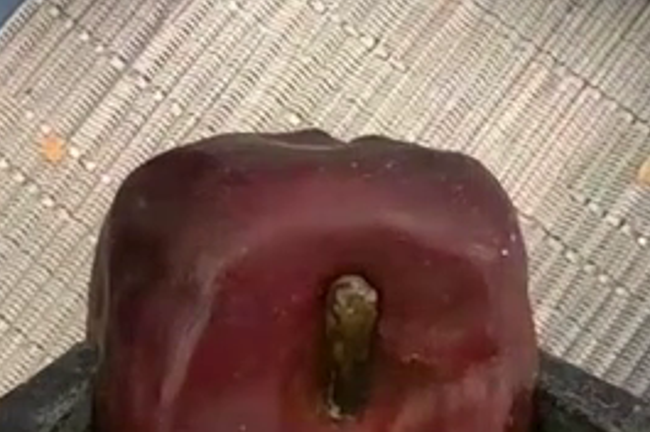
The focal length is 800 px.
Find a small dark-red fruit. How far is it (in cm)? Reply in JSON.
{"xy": [307, 374], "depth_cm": 8.8}
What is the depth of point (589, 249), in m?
0.161
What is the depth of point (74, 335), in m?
0.161
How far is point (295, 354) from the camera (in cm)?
8.7
